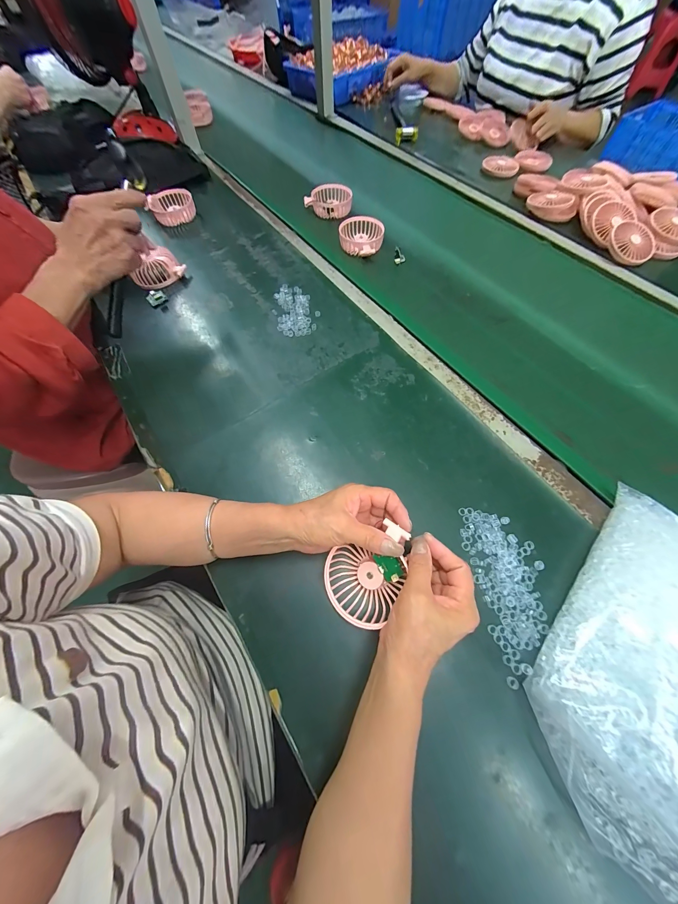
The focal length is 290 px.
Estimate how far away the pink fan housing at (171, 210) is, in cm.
62.3
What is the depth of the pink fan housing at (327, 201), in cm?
63.7
